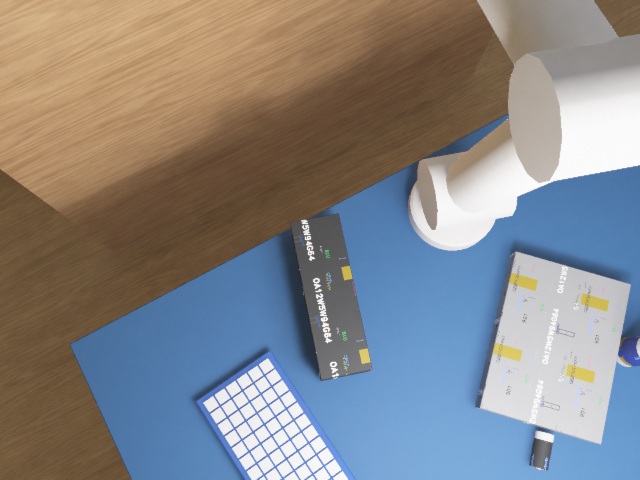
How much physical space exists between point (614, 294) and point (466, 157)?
36.6cm

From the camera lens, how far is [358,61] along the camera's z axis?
4.890ft

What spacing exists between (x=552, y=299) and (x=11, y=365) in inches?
57.42

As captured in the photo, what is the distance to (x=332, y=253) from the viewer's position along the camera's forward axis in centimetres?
93.9

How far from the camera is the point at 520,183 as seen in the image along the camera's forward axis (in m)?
0.661

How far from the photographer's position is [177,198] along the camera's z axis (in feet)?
5.510

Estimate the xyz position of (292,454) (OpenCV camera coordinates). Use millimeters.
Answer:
(-39, 304, 931)

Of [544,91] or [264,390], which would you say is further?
[264,390]

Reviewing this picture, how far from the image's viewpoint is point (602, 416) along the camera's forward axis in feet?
3.052

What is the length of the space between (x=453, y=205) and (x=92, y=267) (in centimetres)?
127.7

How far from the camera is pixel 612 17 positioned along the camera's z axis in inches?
80.80

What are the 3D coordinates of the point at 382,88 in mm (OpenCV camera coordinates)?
(163, -395, 1714)

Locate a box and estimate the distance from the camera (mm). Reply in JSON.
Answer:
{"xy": [330, 297], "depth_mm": 924}

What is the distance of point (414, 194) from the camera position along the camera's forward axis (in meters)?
1.001

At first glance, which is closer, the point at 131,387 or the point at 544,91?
the point at 544,91

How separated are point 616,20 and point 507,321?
4.930 ft

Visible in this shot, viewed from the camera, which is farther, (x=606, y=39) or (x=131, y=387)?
(x=131, y=387)

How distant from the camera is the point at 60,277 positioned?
1.843 meters
